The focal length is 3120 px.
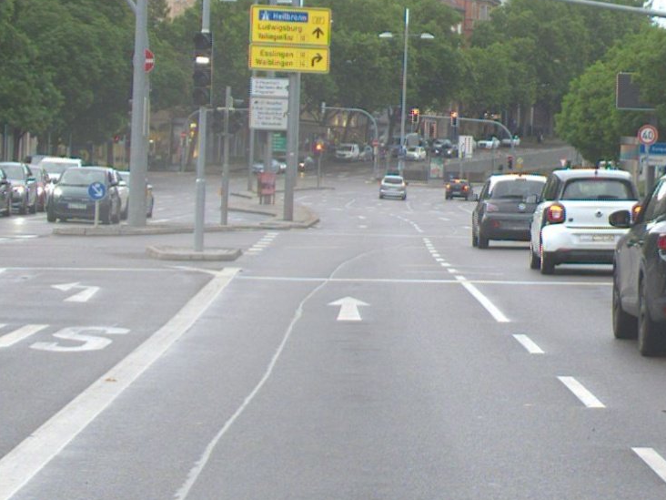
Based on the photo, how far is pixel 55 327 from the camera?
101 ft

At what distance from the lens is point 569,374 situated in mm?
24846

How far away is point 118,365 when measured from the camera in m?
25.2

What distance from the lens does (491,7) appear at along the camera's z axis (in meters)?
76.8

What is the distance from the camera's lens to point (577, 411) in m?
20.8

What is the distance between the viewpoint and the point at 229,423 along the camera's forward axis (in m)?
19.5

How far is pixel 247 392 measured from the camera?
22159 mm

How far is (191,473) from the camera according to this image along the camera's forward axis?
16.3 metres
